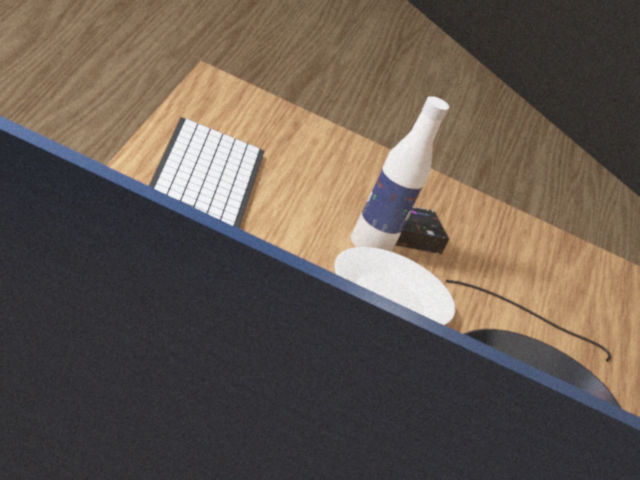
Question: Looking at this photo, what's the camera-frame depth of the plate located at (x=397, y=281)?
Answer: It's roughly 6.8 feet from the lens.

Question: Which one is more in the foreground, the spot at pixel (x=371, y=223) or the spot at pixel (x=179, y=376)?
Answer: The spot at pixel (x=179, y=376) is nearer.

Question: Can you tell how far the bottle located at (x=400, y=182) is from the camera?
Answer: Approximately 6.7 feet.

